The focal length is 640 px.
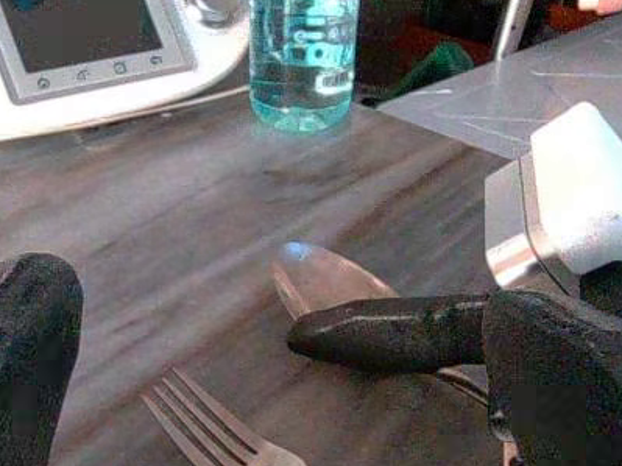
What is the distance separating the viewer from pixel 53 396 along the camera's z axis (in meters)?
0.084

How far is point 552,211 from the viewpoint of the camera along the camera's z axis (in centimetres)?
13.2

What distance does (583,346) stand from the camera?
81 mm

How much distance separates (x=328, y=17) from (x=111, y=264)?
0.202 metres

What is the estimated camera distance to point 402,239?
1.059 ft

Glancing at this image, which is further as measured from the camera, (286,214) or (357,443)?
(286,214)

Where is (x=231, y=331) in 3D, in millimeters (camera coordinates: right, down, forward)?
(-33, 40, 255)

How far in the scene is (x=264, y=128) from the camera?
1.413 ft

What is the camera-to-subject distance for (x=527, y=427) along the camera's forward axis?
0.304 feet

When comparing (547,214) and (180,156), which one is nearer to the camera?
(547,214)

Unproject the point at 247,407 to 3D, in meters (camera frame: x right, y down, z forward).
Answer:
(-0.023, 0.062, 0.221)

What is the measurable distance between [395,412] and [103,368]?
109 mm

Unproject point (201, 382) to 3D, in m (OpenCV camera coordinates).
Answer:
(-0.041, 0.055, 0.229)

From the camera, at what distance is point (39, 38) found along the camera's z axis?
0.372 metres

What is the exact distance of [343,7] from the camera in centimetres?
38.9

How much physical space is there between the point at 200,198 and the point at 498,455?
0.204m

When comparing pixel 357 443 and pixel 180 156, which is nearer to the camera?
pixel 357 443

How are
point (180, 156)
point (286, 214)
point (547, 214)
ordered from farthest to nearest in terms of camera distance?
point (180, 156), point (286, 214), point (547, 214)

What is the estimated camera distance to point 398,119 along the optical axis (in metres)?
0.457

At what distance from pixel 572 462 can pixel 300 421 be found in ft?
0.481

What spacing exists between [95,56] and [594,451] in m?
0.379

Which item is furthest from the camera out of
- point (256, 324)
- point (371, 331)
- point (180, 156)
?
point (180, 156)

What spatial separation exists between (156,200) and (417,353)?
0.626ft
